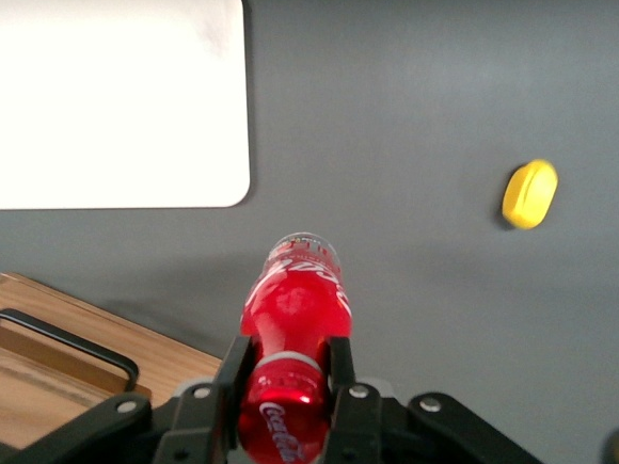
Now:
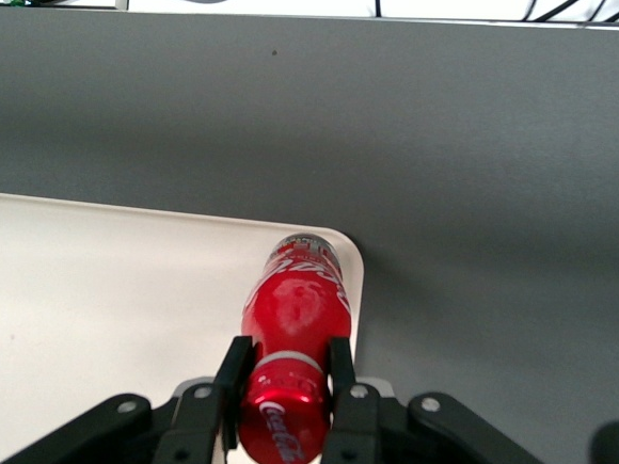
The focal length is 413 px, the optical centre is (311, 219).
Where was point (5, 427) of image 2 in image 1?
[12, 163]
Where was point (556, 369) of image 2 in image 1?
[374, 66]
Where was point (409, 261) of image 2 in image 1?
[270, 3]
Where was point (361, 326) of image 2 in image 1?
[243, 54]
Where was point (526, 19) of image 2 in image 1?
out of view
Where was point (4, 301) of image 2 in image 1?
out of view
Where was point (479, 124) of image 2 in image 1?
out of view
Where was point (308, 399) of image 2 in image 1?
moved
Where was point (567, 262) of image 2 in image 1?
out of view
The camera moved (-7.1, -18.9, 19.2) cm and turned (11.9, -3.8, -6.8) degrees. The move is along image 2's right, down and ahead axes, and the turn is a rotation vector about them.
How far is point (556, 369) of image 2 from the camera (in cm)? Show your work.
Match in image 1: (374, 66)
Lens distortion: small
Corrected for the turn = (374, 66) rotated by (-11.9, 3.8, 6.8) degrees = (411, 166)
Parallax in y = 166 - 369 = -203 px
Pixels from centre = 166 - 219 = -53 px
Depth = (focal length · move down - pixels from centre · move ahead) / parallax = (413 · (-18.9) - (-53) · 19.2) / (-203) = (-7805.7 - (-1017.6)) / (-203) = -6788.1 / (-203) = 33.4 cm
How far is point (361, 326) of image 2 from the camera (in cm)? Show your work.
Match in image 1: (243, 54)
Lens distortion: small
Corrected for the turn = (243, 54) rotated by (-11.9, 3.8, 6.8) degrees = (288, 143)
Parallax in y = 143 - 326 = -183 px
Pixels from centre = 143 - 219 = -76 px
Depth = (focal length · move down - pixels from centre · move ahead) / parallax = (413 · (-18.9) - (-76) · 19.2) / (-183) = (-7805.7 - (-1459.2)) / (-183) = -6346.5 / (-183) = 34.7 cm
